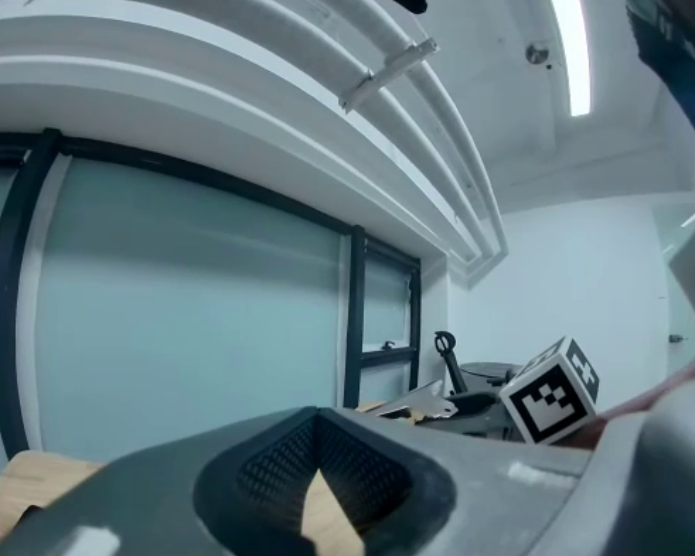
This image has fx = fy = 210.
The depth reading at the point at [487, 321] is 229 centimeters.
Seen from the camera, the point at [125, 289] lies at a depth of 53 centimeters.
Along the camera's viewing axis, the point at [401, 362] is 178 centimeters out.
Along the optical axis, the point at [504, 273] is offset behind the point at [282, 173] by 144 centimeters.
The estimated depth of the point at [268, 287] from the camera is 97 centimeters.
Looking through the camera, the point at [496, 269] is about 234 centimeters away.
